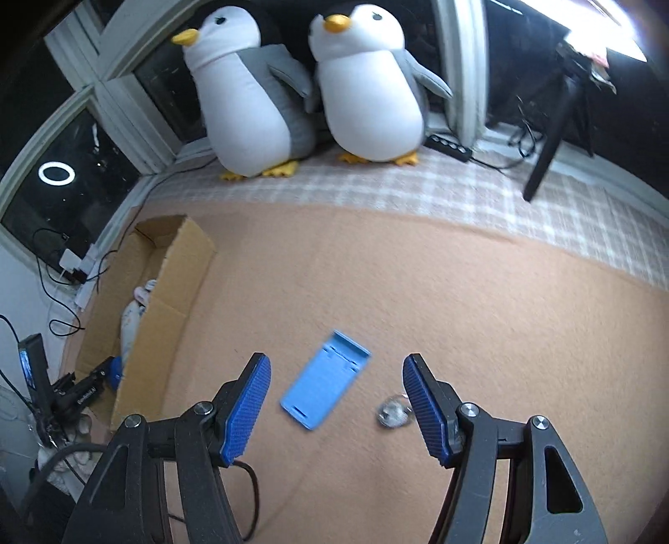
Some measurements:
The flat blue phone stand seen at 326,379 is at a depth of 19.3 cm.
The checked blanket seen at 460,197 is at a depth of 24.5 cm.
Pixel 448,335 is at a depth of 18.7 cm.
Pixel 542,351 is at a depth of 15.6 cm.
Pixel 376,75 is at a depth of 19.0 cm.
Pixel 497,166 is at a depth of 25.0 cm.
